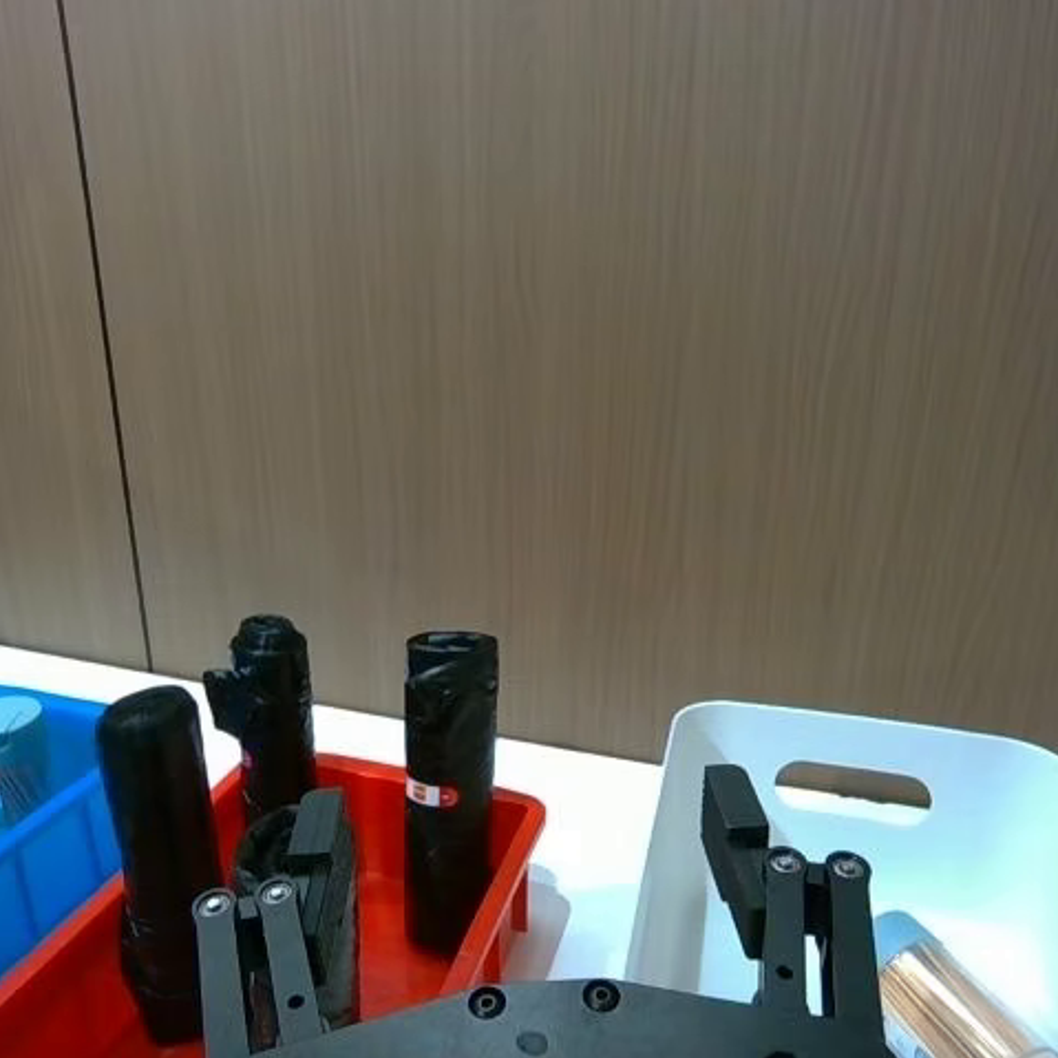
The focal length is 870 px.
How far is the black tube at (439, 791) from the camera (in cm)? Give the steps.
True size ≈ 4.1 cm
Endpoints: (407, 791), (491, 791)
Size in pixels = 491 − 407 = 84 px
Distance = focal length × true size / size in pixels = 870 × 4.1 / 84 = 42.5 cm
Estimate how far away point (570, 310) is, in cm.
54.6
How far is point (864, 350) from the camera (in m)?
0.500
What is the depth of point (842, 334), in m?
0.502
